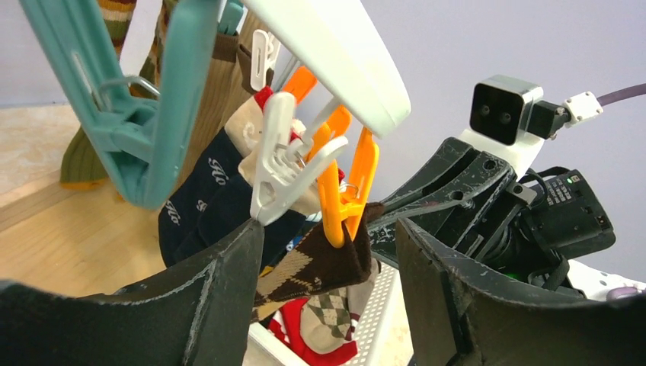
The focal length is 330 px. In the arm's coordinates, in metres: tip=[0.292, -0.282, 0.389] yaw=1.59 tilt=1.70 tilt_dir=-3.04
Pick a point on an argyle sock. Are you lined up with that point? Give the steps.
Argyle sock: at (84, 174)
Where the gripper would land if it went straight down: (284, 272)
Offset right in the image ≈ -0.184 m
Offset up in the image ≈ 0.216 m
Image right, in the arm's axes = (cos(yaw), sin(yaw)) = (cos(1.59), sin(1.59)) = (-0.019, 1.000)
Image up, in the arm's axes = (-sin(yaw), cos(yaw)) = (-1.000, -0.019)
Move = offset right · image right + offset up · image up = -0.184 · (-0.019, 1.000) + 0.216 · (-1.000, -0.019) = (-0.213, -0.188) m
New position = tip + move = (0.292, -0.282) + (-0.213, -0.188) = (0.079, -0.470) m
Distance to move = √((-0.213)² + (-0.188)²) = 0.284 m
Lined up (within 0.02 m)? 0.284 ≥ 0.02, so no
